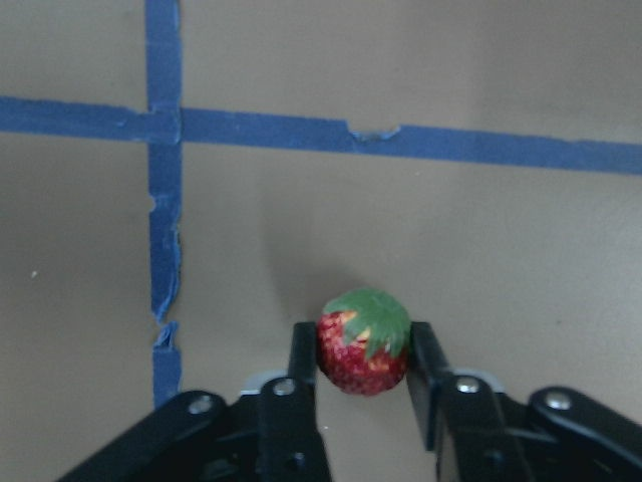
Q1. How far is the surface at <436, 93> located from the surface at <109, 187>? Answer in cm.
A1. 10.2 centimeters

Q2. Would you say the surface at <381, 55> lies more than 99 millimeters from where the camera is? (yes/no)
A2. yes

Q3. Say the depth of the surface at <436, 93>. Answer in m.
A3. 0.140 meters

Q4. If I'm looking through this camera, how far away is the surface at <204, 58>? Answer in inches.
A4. 5.2 inches

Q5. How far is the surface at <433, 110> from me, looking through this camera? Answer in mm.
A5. 142 millimeters

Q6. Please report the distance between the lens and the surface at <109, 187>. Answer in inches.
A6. 5.5 inches

